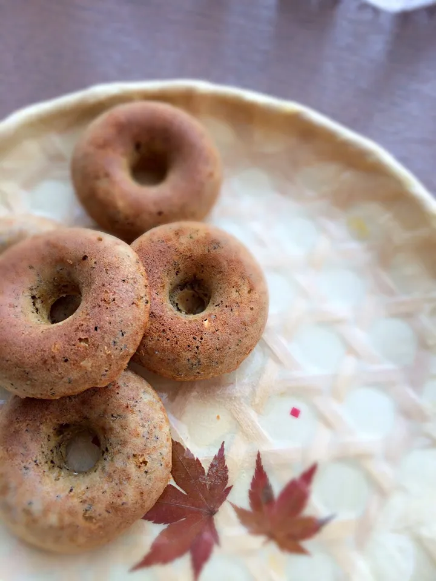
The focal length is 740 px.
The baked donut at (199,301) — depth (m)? 0.349 meters
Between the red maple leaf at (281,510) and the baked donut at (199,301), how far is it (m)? 0.101 meters
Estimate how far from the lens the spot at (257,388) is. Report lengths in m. 0.346 meters
